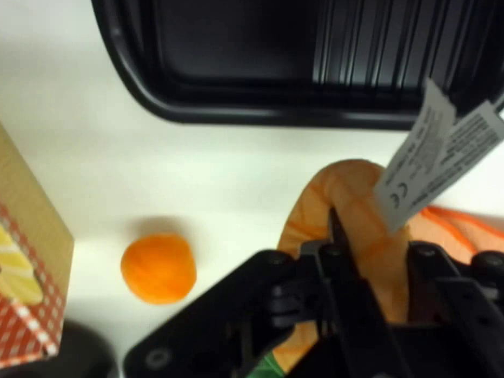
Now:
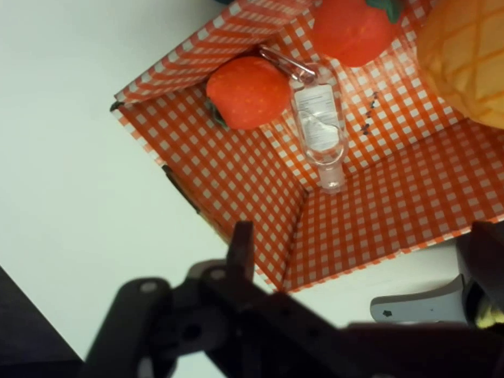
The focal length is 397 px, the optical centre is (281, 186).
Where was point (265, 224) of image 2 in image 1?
out of view
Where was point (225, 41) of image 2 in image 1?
out of view
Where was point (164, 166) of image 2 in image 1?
out of view
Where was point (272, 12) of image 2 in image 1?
out of view
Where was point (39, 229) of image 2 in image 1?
out of view
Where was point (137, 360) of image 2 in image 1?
on the gripper
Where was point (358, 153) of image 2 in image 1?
out of view
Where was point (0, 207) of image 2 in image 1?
out of view
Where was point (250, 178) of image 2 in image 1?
out of view
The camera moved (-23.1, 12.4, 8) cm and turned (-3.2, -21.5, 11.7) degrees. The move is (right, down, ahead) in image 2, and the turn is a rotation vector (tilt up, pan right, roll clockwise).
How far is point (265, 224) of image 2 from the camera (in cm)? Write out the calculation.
Same point in image 1: out of view, so can't triangulate
Depth ≈ 30.8 cm
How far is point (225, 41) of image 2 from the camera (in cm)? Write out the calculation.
Same point in image 1: out of view, so can't triangulate
Depth ≈ 23.0 cm
